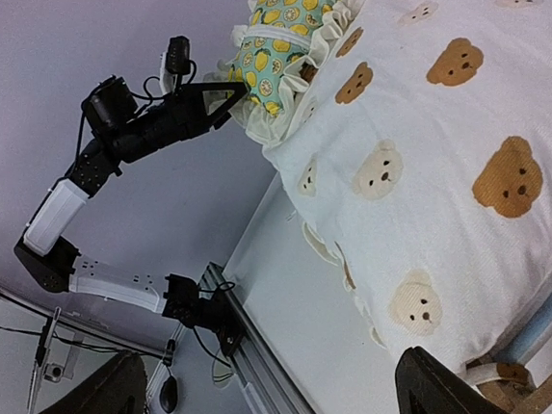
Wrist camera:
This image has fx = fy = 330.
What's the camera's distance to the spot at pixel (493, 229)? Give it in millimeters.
Roughly 128 millimeters from the viewpoint.

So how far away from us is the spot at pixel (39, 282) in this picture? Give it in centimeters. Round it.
It's roughly 50 centimeters from the lens.

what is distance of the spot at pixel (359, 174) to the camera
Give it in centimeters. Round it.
The spot at pixel (359, 174) sits about 20 centimeters away.

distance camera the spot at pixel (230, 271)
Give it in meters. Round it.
0.81 meters from the camera.

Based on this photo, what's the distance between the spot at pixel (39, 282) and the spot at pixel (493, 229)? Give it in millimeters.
Best guess: 665 millimeters.

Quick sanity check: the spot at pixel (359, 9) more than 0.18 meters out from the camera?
yep

